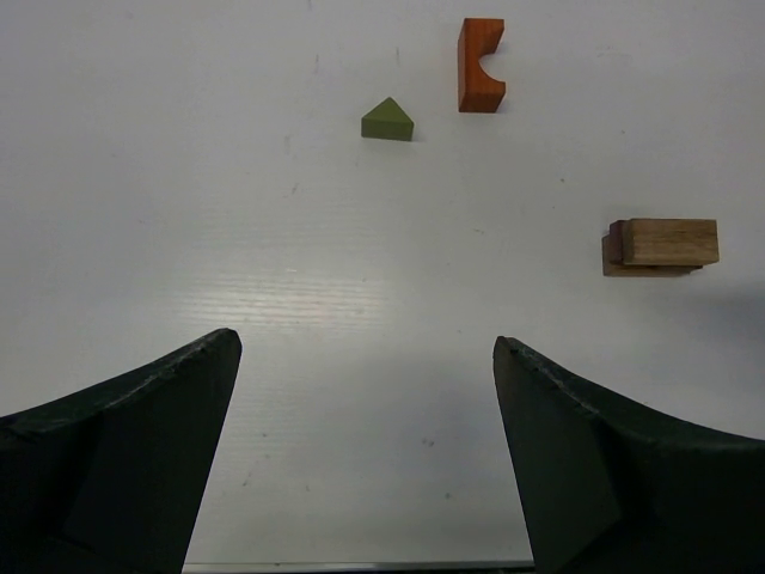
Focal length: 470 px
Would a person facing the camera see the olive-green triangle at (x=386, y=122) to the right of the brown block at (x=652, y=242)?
Yes.

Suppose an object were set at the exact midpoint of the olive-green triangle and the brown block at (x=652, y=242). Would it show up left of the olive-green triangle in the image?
No.

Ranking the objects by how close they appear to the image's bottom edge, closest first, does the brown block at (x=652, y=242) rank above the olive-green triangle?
Yes.

